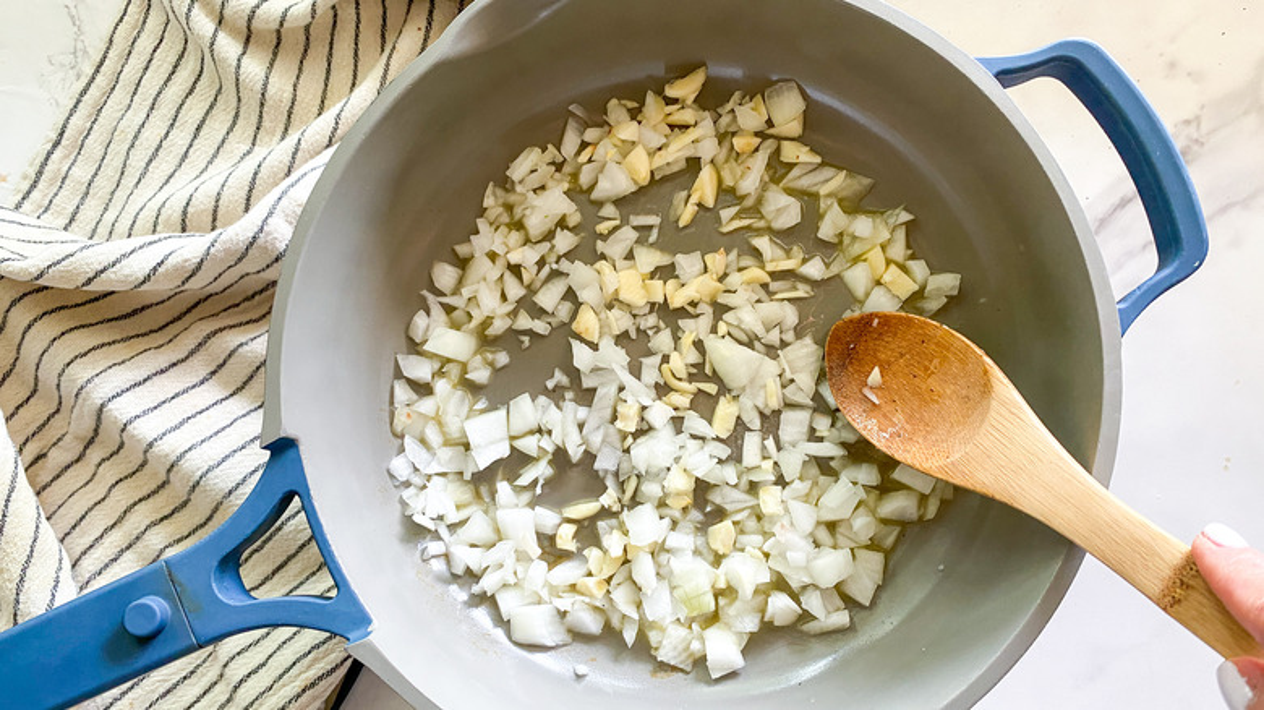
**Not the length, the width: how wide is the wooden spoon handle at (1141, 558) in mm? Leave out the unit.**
18

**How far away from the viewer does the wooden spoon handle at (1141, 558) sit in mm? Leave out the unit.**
365

